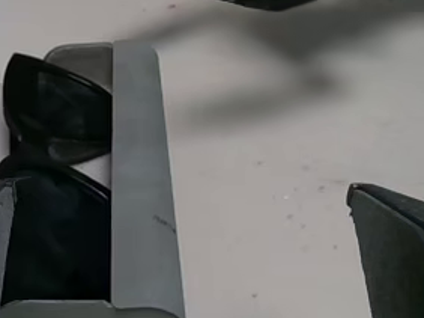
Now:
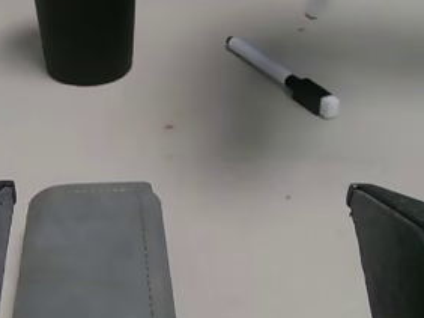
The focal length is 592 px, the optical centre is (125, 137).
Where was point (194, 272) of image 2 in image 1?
[189, 114]
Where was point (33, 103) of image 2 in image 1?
out of view
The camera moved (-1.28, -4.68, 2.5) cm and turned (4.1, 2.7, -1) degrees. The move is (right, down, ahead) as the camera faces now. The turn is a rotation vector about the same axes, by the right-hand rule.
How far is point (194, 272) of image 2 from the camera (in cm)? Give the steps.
In image 1: (189, 114)
Lens distortion: small
With the camera's turn undone = (189, 114) rotated by (-4.1, -2.7, 1) degrees = (161, 157)
Parallax in y = 157 - 272 = -115 px
Pixels from centre = 157 - 137 = 20 px
Depth = (focal length * move down - pixels from centre * move ahead) / parallax = (592 * (-4.68) - 20 * 2.5) / (-115) = (-2770.56 - 50) / (-115) = -2820.56 / (-115) = 24.5 cm
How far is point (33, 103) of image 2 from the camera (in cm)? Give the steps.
In image 1: out of view, so can't triangulate
Estimated depth ≈ 36.9 cm
